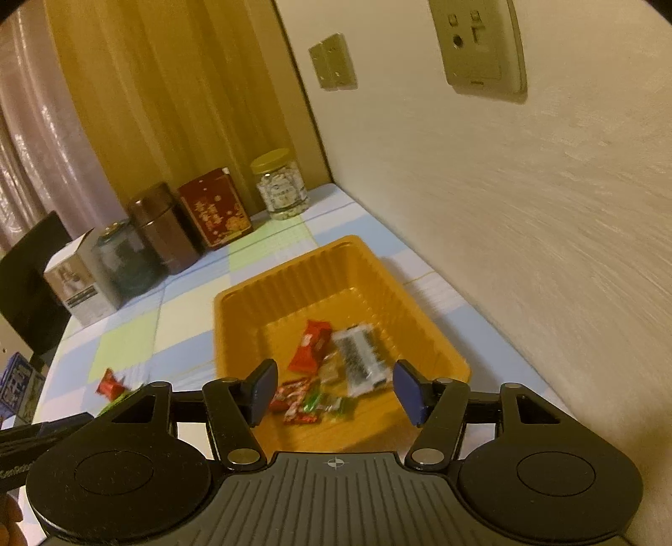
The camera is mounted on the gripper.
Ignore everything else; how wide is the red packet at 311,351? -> Somewhere near 3 cm.
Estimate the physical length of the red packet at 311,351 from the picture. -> I'd guess 6 cm.
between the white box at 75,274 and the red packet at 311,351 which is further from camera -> The white box is further away.
